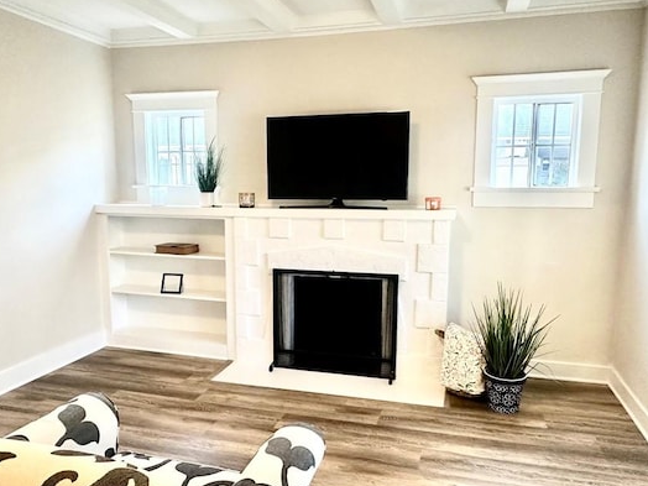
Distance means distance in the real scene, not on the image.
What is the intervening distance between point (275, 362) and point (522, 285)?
1967mm

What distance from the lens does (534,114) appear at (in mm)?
3848

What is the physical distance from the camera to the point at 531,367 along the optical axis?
156 inches

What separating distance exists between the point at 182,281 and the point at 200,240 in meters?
0.40

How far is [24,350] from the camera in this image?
3.73 m

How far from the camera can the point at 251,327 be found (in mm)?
4169

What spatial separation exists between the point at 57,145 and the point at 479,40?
3.23 m

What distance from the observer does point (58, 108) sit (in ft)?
13.1

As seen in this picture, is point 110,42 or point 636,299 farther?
point 110,42

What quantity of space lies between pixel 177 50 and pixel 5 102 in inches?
57.7

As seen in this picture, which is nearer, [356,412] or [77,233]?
[356,412]

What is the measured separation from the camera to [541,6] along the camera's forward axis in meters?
3.65

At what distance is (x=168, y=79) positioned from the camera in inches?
177

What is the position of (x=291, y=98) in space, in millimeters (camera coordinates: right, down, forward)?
(-264, -1151, 4211)

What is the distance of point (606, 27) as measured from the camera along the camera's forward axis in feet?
11.9

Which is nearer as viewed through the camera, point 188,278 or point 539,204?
point 539,204

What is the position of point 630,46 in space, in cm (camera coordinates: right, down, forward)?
(203, -130, 360)

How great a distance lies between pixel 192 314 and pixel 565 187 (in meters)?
3.18

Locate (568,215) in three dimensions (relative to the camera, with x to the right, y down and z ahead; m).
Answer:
(1.74, -0.19, 3.80)

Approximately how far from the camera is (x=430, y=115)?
396 centimetres

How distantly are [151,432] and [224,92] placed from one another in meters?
2.73
